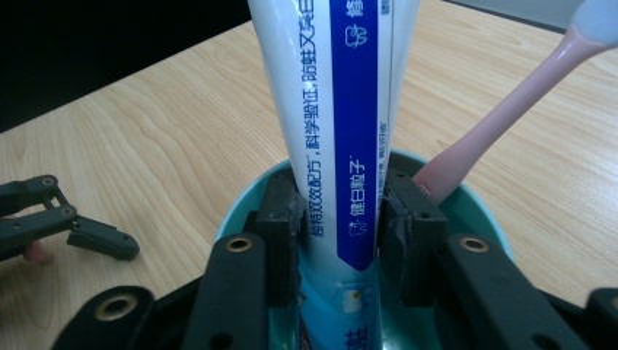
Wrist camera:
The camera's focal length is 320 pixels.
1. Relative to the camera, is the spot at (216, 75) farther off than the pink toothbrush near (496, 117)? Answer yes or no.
Yes
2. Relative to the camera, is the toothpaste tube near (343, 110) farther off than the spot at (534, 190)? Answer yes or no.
No
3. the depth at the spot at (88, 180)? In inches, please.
Approximately 10.8 inches
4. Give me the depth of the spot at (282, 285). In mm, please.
Approximately 75 millimetres
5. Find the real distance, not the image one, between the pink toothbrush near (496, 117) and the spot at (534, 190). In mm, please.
Approximately 162 millimetres
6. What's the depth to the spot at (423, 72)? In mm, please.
Approximately 310 millimetres
